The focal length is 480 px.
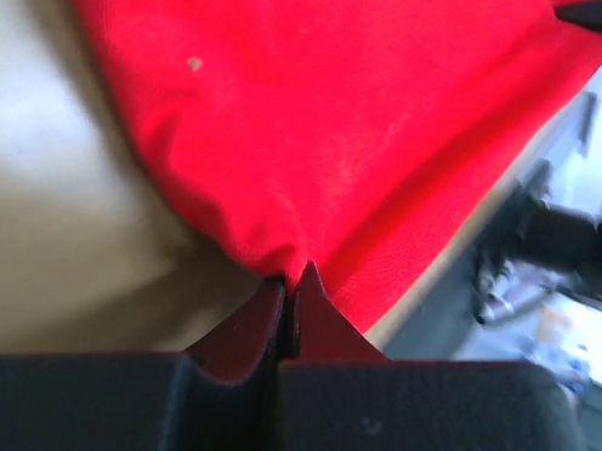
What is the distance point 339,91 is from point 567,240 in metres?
0.339

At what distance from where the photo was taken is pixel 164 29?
10.7 cm

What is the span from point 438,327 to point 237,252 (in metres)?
0.278

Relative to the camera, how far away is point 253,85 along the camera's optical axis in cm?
13.3

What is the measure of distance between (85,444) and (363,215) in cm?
16.2

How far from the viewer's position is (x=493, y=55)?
0.219 m

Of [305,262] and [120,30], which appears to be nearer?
[120,30]

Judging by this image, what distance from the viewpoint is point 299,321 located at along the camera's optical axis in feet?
0.316

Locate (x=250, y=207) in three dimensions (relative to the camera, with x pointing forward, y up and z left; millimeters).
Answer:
(134, 5, 14)

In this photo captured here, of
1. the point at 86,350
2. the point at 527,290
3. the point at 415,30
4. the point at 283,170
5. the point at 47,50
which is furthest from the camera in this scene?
the point at 527,290

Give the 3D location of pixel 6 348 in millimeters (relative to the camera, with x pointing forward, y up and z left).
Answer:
(105, -27, 64)

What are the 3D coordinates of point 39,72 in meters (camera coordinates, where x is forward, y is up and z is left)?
(0.093, 0.030, 0.051)

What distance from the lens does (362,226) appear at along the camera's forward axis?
0.186 metres

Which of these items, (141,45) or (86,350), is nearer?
(141,45)

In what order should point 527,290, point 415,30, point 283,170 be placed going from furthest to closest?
point 527,290, point 415,30, point 283,170

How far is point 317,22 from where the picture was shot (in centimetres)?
14.4

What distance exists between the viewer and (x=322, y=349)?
0.267ft

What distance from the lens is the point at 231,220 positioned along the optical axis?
0.129 m

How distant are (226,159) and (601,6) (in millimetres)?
224

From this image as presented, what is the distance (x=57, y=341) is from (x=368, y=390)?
0.343 ft

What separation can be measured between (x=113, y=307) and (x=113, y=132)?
0.045m

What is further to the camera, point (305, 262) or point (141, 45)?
point (305, 262)

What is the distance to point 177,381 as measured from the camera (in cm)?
3.8
